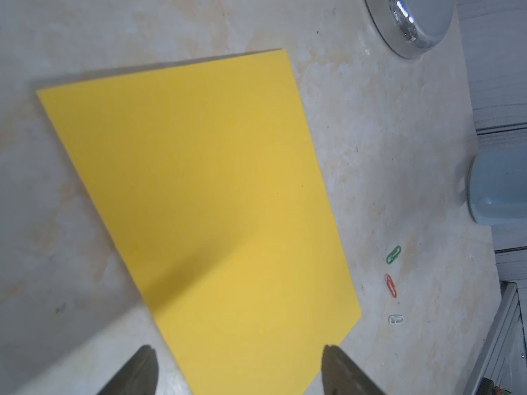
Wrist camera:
- required lateral move for the red paperclip: right
- required lateral move for the green clip at (x=393, y=254): right
- sensor-to-red paperclip distance: 22.6 cm
